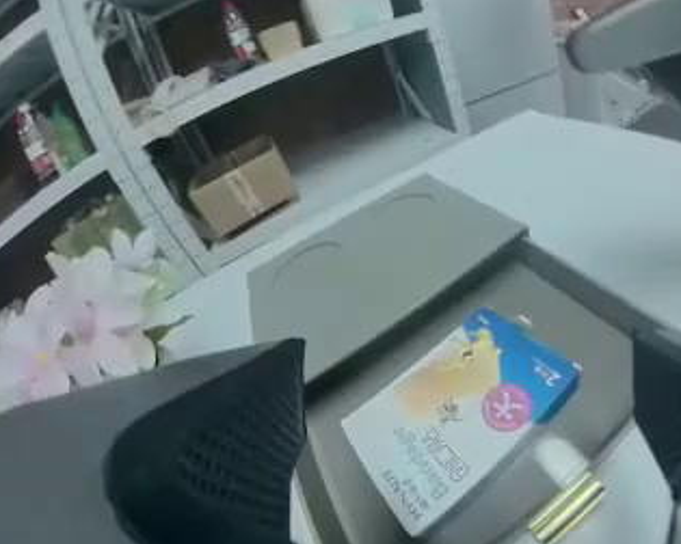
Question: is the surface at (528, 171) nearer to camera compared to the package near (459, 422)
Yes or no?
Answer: no

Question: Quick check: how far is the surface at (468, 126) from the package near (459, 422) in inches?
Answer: 40.5

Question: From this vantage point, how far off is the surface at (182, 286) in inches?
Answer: 43.8

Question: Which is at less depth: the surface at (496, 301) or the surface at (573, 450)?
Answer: surface at (573, 450)

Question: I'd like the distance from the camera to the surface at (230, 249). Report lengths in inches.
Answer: 42.8

